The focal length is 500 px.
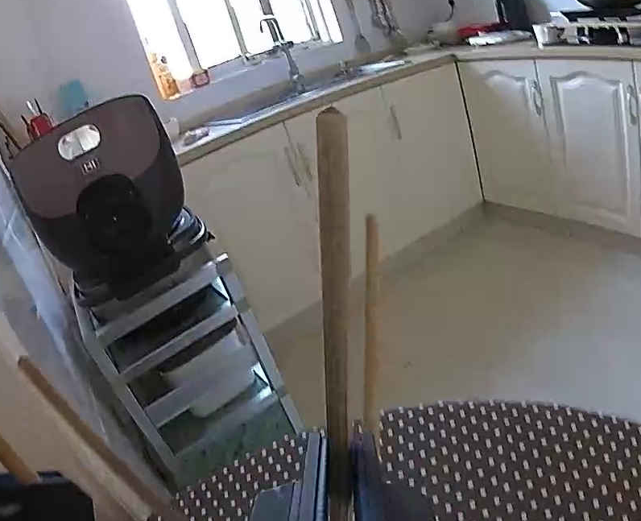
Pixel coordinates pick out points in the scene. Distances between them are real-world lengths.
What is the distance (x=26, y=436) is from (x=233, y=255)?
1245 millimetres

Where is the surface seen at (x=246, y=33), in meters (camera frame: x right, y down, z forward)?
(-0.335, -1.043, 2.085)

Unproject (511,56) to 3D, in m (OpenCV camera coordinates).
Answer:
(0.701, -0.786, 1.663)

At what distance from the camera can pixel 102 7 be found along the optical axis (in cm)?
159.8

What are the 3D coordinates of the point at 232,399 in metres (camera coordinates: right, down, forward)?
(-0.186, 0.288, 1.000)

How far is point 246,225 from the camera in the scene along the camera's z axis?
1582 mm

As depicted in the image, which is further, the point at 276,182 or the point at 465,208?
the point at 465,208

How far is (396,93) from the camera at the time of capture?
1.782 m

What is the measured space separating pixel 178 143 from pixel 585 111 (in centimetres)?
139.1

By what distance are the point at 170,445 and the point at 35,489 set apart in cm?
88.9

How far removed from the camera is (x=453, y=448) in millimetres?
324

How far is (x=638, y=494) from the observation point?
0.238 m

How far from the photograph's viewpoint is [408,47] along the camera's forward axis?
7.919ft

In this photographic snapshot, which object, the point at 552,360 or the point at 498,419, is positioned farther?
the point at 552,360

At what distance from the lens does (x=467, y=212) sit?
83.32 inches

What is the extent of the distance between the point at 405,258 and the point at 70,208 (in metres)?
1.462

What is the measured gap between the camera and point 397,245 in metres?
1.946

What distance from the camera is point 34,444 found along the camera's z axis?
349 millimetres

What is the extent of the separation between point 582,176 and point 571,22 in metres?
0.592

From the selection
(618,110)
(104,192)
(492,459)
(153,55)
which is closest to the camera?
(492,459)

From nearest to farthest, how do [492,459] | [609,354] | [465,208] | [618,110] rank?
[492,459] → [609,354] → [618,110] → [465,208]

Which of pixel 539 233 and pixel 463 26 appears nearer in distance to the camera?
pixel 539 233

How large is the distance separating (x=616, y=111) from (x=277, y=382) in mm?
1376
